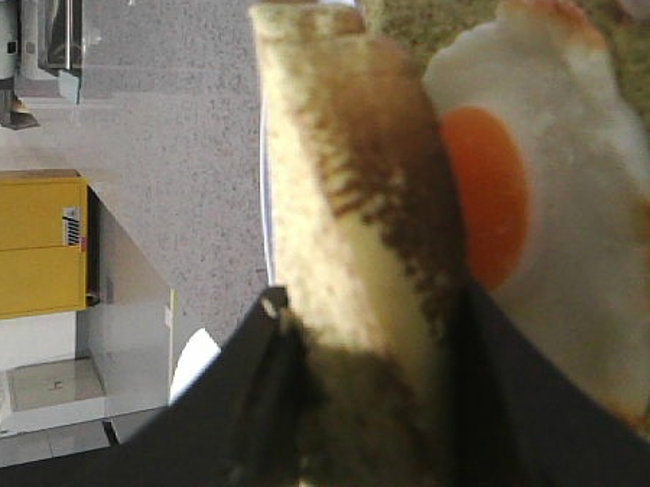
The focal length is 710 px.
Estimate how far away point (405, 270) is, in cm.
9.1
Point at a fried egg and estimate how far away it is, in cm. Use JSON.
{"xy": [551, 203], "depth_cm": 13.0}
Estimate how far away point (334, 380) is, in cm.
9.3
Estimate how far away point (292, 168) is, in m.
0.097
